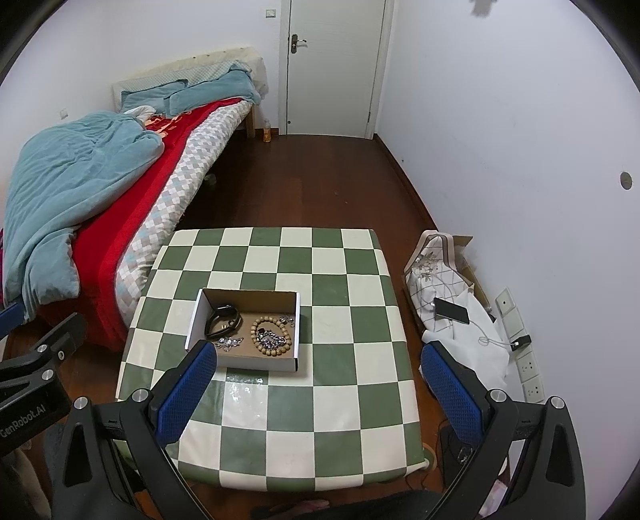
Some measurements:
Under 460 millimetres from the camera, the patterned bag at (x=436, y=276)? No
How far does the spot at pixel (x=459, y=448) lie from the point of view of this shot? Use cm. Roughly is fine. Somewhere near 61 centimetres.
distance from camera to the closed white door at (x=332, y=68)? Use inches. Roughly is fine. Looks like 64 inches.
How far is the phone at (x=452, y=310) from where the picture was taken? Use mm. It's 782 millimetres away.
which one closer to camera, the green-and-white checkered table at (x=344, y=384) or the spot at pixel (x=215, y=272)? The green-and-white checkered table at (x=344, y=384), by the look of it.
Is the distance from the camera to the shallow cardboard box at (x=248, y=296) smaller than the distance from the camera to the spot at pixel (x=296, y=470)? No
